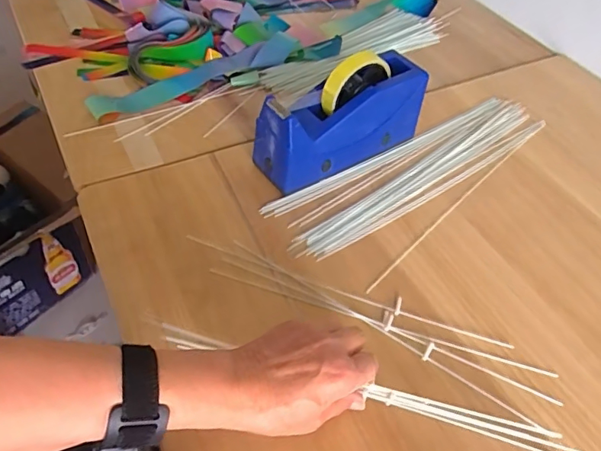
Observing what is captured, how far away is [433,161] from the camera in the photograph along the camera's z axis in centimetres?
59.9

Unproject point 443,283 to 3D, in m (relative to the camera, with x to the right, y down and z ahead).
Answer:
(0.142, 0.057, 0.484)

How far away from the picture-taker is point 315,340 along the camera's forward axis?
0.357 metres

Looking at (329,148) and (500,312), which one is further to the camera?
(329,148)

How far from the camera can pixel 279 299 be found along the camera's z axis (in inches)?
17.84

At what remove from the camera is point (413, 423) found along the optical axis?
391 mm

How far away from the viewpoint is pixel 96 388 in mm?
287

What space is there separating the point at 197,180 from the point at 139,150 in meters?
0.091

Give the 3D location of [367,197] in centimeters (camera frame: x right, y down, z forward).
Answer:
(7.6, -3.1, 55.1)

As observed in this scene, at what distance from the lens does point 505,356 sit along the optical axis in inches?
17.16

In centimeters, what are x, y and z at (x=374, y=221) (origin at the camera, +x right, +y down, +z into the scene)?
(8.0, -0.5, 52.8)

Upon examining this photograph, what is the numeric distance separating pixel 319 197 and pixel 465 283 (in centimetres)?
17.8

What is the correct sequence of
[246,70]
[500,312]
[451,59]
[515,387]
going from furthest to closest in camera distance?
[451,59], [246,70], [500,312], [515,387]

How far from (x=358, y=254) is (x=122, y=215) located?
247 mm

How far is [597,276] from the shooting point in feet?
1.656

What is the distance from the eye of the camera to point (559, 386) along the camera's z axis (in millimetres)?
424

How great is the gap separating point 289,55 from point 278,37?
0.155ft

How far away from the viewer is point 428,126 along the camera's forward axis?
64.2cm

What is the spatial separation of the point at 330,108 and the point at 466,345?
10.90 inches

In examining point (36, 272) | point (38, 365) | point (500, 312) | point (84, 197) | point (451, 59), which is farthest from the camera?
point (36, 272)

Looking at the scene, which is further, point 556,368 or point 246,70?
point 246,70

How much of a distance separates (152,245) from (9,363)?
22.4cm

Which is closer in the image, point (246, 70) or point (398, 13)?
point (246, 70)
